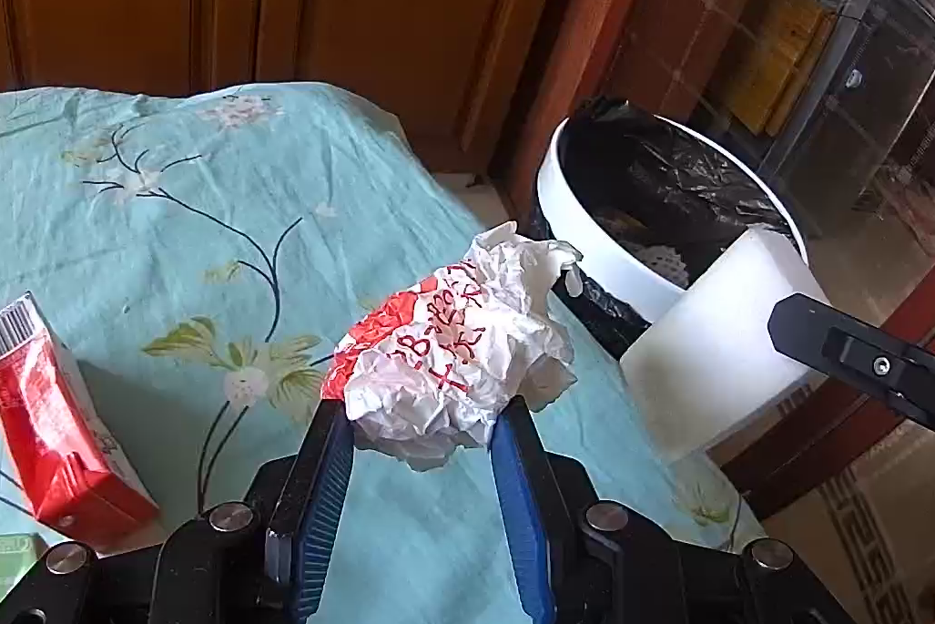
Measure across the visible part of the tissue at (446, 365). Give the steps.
True span ≈ 5.0 cm
Opposite edges: (355, 429), (546, 296)
Apparent span = √((546 - 355)² + (429 - 296)²) = 233 px
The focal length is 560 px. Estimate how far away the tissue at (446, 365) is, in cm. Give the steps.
Depth = focal length × true span / apparent span = 560 × 5.0 / 233 = 12.0 cm
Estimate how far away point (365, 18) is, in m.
0.79
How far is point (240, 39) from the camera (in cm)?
75.6
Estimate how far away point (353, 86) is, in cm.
87.2
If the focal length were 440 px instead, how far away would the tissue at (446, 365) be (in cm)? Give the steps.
Depth = focal length × true span / apparent span = 440 × 5.0 / 233 = 9.4 cm
